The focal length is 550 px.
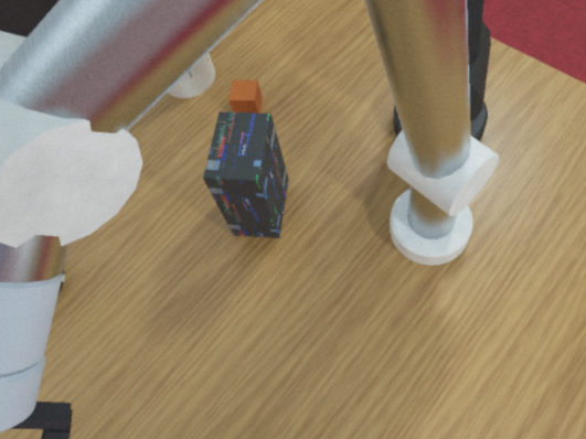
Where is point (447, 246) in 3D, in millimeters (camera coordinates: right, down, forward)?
(197, 35, 689)

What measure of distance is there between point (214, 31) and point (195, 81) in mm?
646

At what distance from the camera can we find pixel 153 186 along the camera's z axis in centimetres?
83.2

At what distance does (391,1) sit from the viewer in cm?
29.8

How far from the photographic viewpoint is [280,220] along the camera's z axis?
765 mm

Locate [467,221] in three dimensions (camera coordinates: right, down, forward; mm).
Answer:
(227, 2, 701)

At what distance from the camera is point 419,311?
69.2 centimetres

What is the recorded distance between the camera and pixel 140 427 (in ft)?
2.228

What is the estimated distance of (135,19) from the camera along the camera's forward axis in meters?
0.241

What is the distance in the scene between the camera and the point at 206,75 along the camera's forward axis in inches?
34.91

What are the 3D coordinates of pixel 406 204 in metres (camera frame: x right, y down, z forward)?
(0.152, -0.020, 0.724)

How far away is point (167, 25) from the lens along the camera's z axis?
0.796 ft

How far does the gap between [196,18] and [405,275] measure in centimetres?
53.5

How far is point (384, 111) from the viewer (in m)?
0.840
